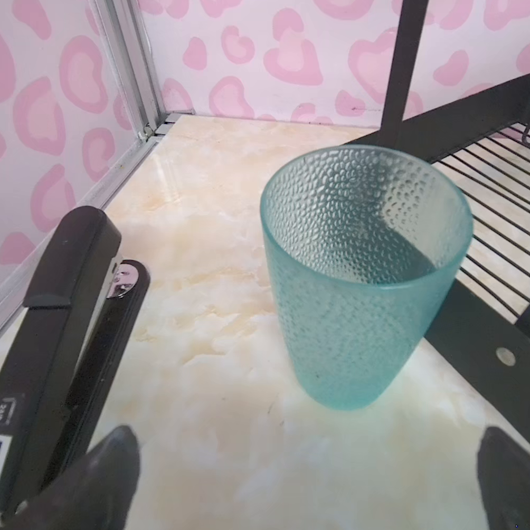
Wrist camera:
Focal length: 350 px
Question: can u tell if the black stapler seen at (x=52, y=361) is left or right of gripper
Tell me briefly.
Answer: Left for the black stapler seen at (x=52, y=361).

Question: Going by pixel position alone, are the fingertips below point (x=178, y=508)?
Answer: No.

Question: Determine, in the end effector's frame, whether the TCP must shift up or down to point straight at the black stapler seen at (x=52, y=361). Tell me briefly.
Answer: Go down.

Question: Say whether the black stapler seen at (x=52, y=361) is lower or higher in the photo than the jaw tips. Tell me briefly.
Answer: In the photo, the black stapler seen at (x=52, y=361) appears higher than the jaw tips.

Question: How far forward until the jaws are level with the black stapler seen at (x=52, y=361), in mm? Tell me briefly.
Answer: 66 mm more.

